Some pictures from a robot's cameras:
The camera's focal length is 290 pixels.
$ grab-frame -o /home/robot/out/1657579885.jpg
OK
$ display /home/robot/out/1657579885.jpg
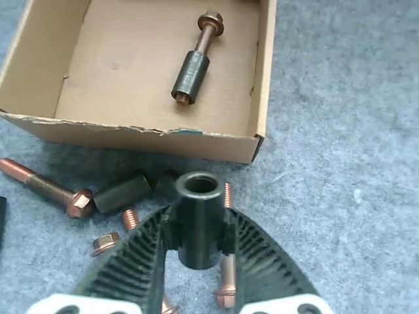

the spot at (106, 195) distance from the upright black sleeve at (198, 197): 10.9 cm
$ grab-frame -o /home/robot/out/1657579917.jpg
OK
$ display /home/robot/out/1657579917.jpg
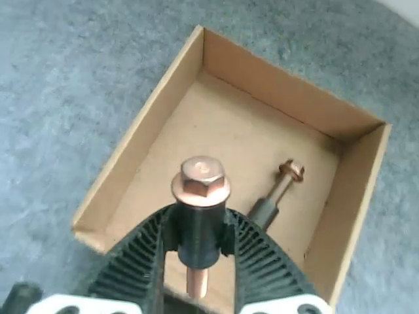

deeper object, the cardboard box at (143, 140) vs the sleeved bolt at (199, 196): the cardboard box
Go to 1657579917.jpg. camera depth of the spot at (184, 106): 24.0 cm
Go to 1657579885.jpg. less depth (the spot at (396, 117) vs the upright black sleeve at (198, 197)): the upright black sleeve at (198, 197)
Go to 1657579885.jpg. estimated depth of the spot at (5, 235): 19.2 cm
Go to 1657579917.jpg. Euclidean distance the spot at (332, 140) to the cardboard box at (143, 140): 15.4 cm
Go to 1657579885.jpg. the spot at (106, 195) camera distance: 18.5 cm
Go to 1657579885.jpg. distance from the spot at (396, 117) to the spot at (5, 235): 28.0 cm
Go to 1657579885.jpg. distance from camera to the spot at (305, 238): 19.0 cm
